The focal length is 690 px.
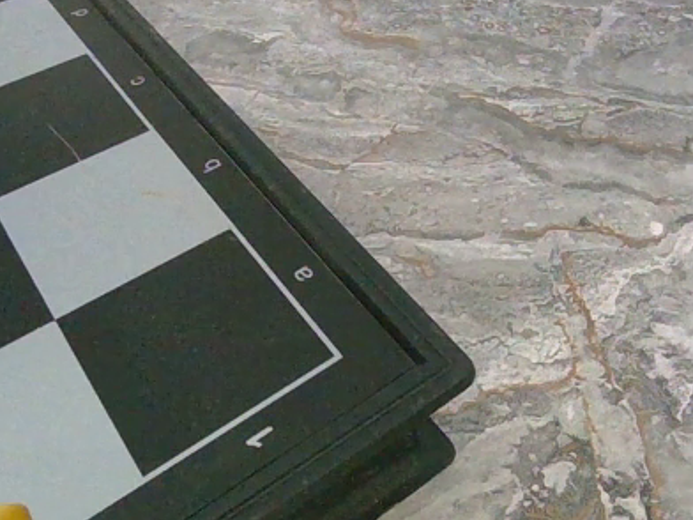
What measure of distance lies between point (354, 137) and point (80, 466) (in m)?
0.140

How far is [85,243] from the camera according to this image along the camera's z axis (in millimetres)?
149

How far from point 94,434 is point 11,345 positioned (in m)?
0.027

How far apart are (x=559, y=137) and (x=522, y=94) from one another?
0.024 metres

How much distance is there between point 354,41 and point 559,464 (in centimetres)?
17.1

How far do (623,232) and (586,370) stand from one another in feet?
0.163

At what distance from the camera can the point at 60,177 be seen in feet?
0.530

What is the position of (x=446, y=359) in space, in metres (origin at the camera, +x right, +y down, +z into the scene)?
(0.019, 0.019, 0.127)

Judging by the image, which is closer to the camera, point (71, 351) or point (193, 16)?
point (71, 351)

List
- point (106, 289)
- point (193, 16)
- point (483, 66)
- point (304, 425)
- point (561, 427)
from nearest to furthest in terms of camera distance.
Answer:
point (304, 425), point (106, 289), point (561, 427), point (483, 66), point (193, 16)

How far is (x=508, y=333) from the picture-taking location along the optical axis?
179mm

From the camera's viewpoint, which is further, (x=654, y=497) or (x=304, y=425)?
(x=654, y=497)

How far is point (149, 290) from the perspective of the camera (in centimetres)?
14.1

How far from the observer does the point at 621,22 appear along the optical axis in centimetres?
26.6

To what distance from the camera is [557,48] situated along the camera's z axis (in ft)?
0.836

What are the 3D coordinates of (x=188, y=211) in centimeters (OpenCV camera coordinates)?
(-3.5, -1.1, 15.4)

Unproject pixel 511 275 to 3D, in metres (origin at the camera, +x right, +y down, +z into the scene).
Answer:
(0.046, 0.004, 0.190)

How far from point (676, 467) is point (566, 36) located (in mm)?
170

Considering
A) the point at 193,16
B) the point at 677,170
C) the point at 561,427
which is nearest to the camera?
the point at 561,427

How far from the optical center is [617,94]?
23.8 cm

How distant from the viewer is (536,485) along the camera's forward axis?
15.4cm

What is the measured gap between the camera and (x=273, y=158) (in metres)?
0.163

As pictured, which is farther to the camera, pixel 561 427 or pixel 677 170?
pixel 677 170
